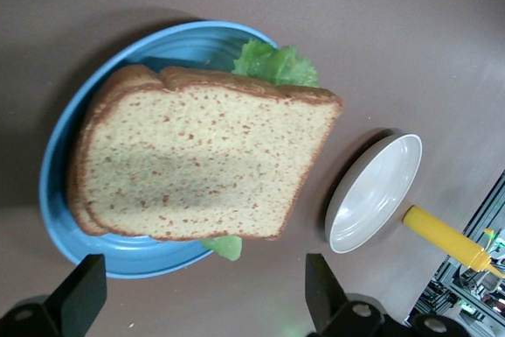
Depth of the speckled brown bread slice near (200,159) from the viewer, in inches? 7.9
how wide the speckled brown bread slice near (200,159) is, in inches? 5.7
